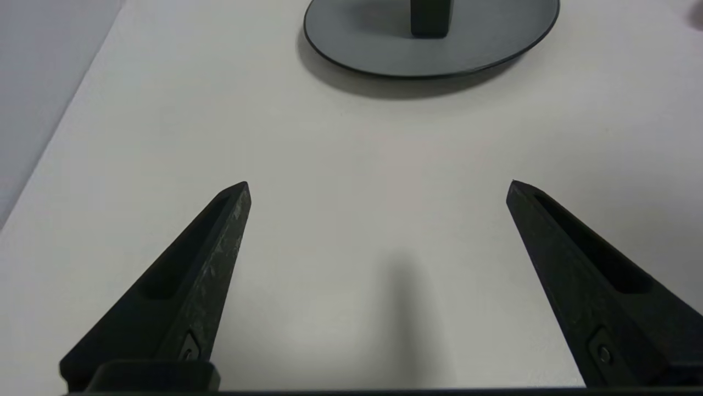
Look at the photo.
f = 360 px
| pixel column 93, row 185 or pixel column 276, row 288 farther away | pixel column 93, row 185 |
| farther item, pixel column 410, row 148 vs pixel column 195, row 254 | pixel column 410, row 148 |
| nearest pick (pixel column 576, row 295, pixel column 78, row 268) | pixel column 576, row 295 |
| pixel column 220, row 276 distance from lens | 9.1 centimetres |
